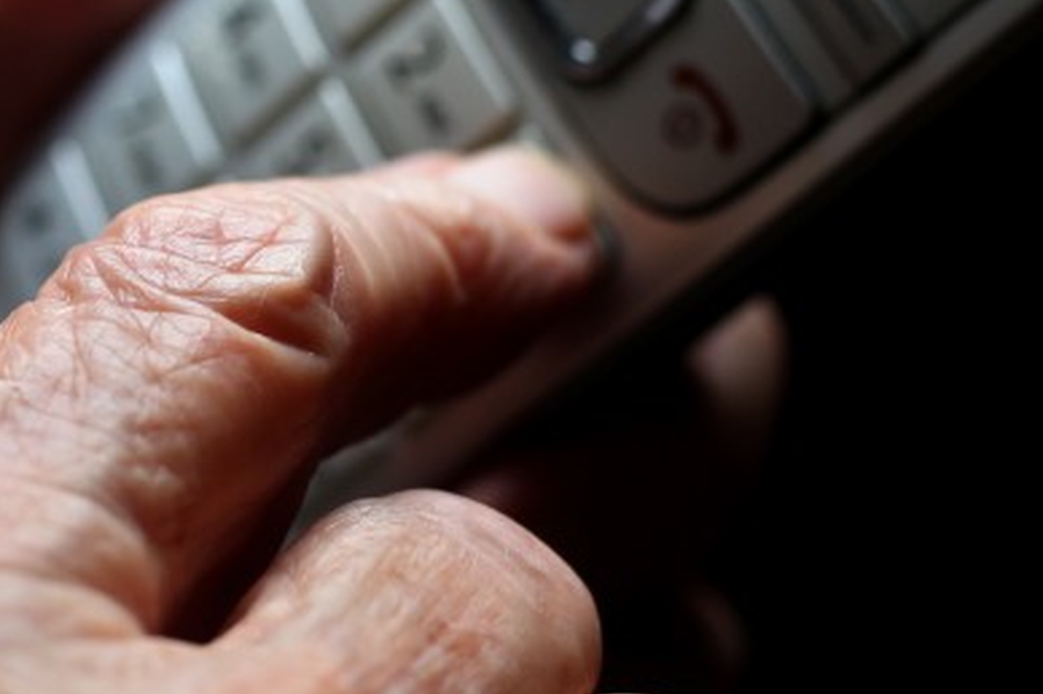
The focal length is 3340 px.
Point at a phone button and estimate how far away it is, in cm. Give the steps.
Pixel: (694, 111)
Edges: (611, 170), (775, 60)
Span in the image = sqrt((775 - 611)**2 + (170 - 60)**2) = 197 px
Real span ~ 1.6 cm
Distance = focal length * real span / span in the image = 3340 * 1.6 / 197 = 27.1 cm
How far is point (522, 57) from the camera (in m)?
0.283
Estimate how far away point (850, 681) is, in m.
0.404
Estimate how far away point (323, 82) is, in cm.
29.4
